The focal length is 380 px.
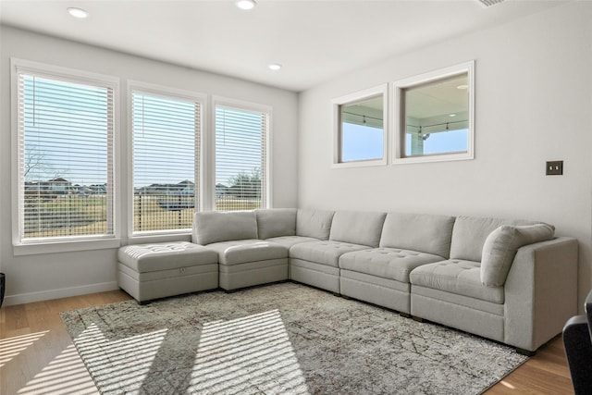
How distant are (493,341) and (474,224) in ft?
3.69

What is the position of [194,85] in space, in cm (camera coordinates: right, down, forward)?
(-132, -146, 489)

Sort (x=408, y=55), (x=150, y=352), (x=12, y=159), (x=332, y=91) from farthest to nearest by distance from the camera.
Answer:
(x=332, y=91) > (x=408, y=55) > (x=12, y=159) > (x=150, y=352)

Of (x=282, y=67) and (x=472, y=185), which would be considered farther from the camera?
(x=282, y=67)

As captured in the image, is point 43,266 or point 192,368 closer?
point 192,368

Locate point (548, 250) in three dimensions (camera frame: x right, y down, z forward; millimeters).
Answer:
(1773, 371, 2643)

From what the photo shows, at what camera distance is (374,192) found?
15.8 feet

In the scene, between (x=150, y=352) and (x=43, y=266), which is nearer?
(x=150, y=352)

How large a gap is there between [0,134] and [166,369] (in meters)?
2.92

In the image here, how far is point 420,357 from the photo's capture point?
2459 mm

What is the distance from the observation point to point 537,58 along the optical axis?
3359 millimetres

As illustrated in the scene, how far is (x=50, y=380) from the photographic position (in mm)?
2186

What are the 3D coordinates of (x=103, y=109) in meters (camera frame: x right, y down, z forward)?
(-2.17, -0.99, 4.22)

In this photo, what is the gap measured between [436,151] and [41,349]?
13.3 feet

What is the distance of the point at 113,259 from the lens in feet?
14.0

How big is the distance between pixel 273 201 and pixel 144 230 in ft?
6.34

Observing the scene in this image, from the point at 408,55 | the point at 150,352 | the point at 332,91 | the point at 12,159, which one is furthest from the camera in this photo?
the point at 332,91

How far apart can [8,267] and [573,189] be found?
5.20 meters

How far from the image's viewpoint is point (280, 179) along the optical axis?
580 cm

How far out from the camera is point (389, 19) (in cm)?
350

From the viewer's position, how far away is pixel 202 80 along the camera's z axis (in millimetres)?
4953

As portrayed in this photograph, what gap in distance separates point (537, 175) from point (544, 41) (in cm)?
118

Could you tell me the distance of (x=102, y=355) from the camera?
2.49m
